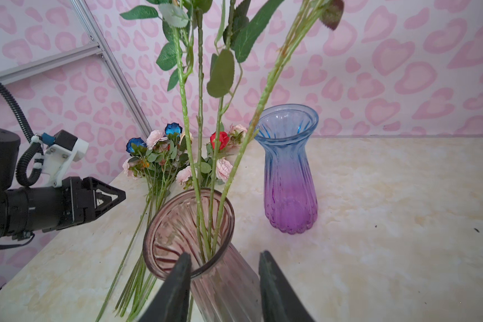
In a coordinate system for this image where y increases upward, would the blue-to-purple vase at 287,122 get a higher y value than the smoky pink vase at 224,286?
Answer: Yes
Hand placement for shoving the blue-to-purple vase at 287,122 toward the gripper: left or right side of it, from the camera's view?
Answer: Right
